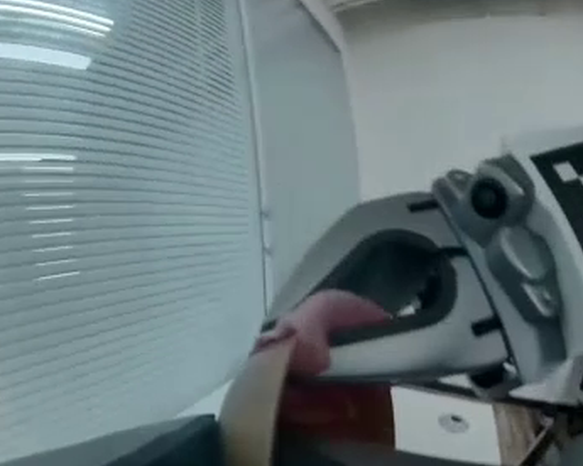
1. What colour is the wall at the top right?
Pale grey or white
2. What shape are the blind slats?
Long, thin strips
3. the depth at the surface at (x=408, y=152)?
1.415m
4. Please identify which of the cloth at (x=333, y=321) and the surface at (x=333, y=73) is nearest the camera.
the cloth at (x=333, y=321)
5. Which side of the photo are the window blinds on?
The left side
